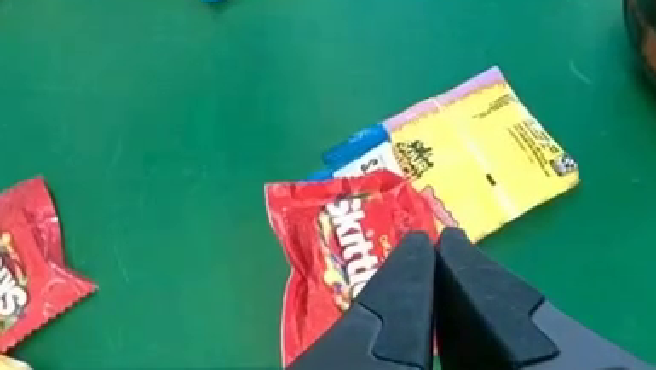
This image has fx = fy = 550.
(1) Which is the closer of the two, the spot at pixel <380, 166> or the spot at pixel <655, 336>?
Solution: That would be the spot at pixel <655, 336>.
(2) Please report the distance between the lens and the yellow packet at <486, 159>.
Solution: I'd estimate 25.3 cm.
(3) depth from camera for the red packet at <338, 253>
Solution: 23.2 cm.
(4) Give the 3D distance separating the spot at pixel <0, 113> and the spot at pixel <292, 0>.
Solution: My estimate is 18.3 cm.
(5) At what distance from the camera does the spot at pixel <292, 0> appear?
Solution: It's about 33.4 cm away.
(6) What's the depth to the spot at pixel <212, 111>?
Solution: About 31.0 cm from the camera.
